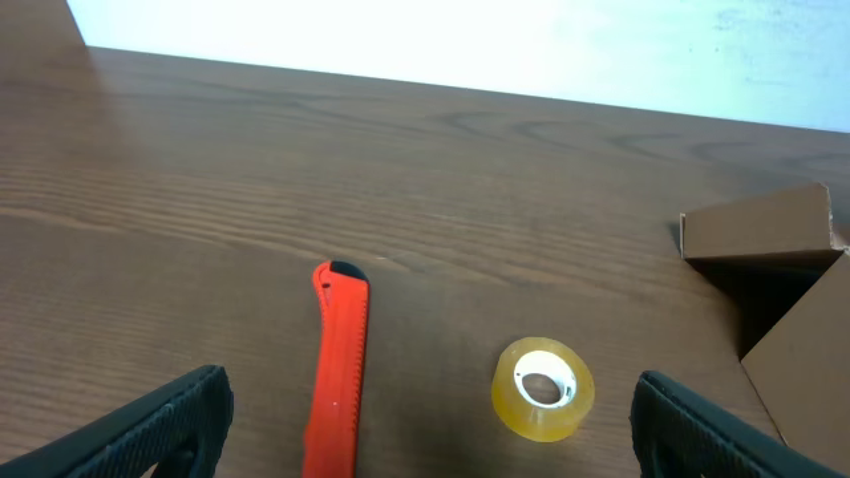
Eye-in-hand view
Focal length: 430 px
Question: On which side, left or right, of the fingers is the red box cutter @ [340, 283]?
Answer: Left, I think.

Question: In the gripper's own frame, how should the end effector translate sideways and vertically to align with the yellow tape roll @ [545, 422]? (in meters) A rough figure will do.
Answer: You'd move 0.06 meters right and 0.11 meters down.

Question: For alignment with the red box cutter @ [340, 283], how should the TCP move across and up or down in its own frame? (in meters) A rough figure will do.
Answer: Move 0.06 meters left and 0.08 meters down.

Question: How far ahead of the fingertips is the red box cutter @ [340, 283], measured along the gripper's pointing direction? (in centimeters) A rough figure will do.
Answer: About 17 centimeters, forward only.

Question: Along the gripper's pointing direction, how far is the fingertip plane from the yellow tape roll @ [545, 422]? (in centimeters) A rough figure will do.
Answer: Looks like 9 centimeters.

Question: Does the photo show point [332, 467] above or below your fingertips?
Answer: Point [332, 467] appears below the fingertips in the photo.

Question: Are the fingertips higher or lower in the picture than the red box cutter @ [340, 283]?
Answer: In the picture, the fingertips appear lower than the red box cutter @ [340, 283].

